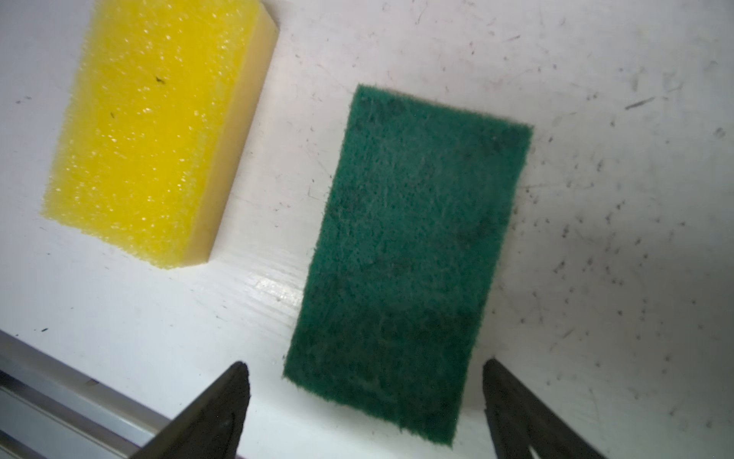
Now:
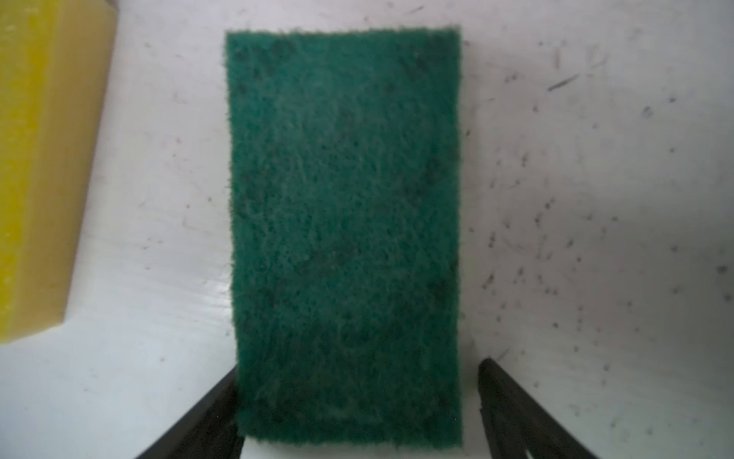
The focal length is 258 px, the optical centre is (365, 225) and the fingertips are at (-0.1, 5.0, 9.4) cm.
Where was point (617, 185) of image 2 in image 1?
[686, 194]
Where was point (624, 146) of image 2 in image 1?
[694, 161]
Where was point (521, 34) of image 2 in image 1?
[604, 61]
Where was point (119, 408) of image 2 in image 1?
[239, 335]
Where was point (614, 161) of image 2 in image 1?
[684, 173]
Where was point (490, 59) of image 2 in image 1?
[575, 80]
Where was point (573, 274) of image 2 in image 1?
[638, 269]
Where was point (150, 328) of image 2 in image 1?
[270, 274]
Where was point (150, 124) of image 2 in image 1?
[292, 115]
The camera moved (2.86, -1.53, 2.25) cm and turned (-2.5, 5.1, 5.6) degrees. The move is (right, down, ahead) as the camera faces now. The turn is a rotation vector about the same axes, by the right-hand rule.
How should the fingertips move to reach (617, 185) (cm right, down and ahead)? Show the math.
Same point in image 1: (686, 194)
Lens distortion: small
With the camera's turn undone = (686, 194) rotated by (2.5, -5.1, -5.6) degrees = (631, 159)
Disparity in y = 159 - 185 = -26 px
Pixels from centre = 159 - 225 = -66 px
Depth = (focal length × move down - pixels from centre × move ahead) / disparity = (258 × (-1.53) - (-66) × 2.25) / (-26) = (-394.74 - (-148.5)) / (-26) = -246.24 / (-26) = 9.5 cm
Right of the camera = (x - centre x) × depth / focal length = (617 - 365) × 9.5 / 258 = 9.3 cm
Down from the camera = (y - centre y) × depth / focal length = (185 - 225) × 9.5 / 258 = -1.5 cm
Offset = (right, down, depth) - fingertips = (9.3, -1.5, 9.5) - (-0.1, 5.0, 9.4) = (9.4, -6.5, 0.1) cm
Would closing now pinch that exact spot? no
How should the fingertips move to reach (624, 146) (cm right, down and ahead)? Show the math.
Same point in image 1: (694, 161)
Lens distortion: small
With the camera's turn undone = (694, 161) rotated by (2.5, -5.1, -5.6) degrees = (636, 128)
Disparity in y = 128 - 146 = -18 px
Pixels from centre = 128 - 225 = -97 px
Depth = (focal length × move down - pixels from centre × move ahead) / disparity = (258 × (-1.53) - (-97) × 2.25) / (-18) = (-394.74 - (-218.25)) / (-18) = -176.49 / (-18) = 9.8 cm
Right of the camera ≈ 9.9 cm
Down from the camera ≈ -2.8 cm
Offset = (right, down, depth) - fingertips = (9.9, -2.8, 9.8) - (-0.1, 5.0, 9.4) = (10.0, -7.8, 0.4) cm
Would closing now pinch that exact spot? no
